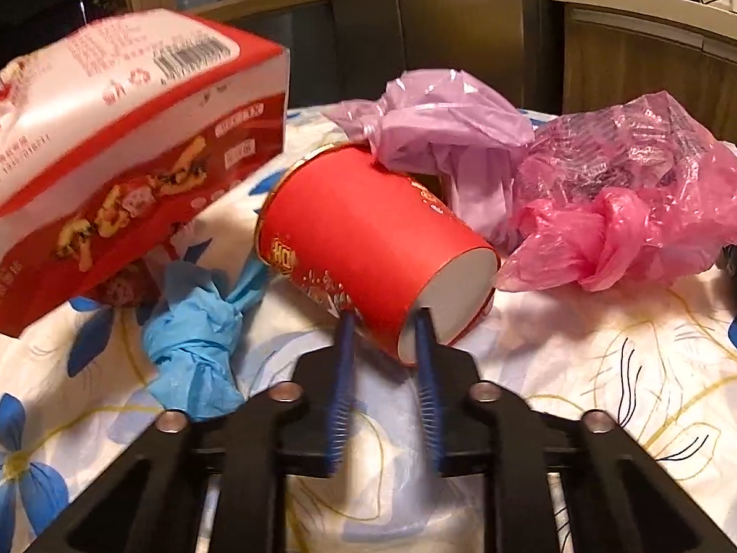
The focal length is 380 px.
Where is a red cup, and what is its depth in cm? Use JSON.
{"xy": [374, 238], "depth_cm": 12.0}
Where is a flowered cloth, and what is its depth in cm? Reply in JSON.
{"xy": [667, 392], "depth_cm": 10.4}
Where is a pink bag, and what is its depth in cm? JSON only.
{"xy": [636, 189], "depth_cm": 12.1}
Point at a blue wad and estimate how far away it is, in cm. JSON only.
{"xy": [198, 349], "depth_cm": 11.9}
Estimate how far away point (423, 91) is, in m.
0.154
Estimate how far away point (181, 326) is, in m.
0.123
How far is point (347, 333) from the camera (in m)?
0.108
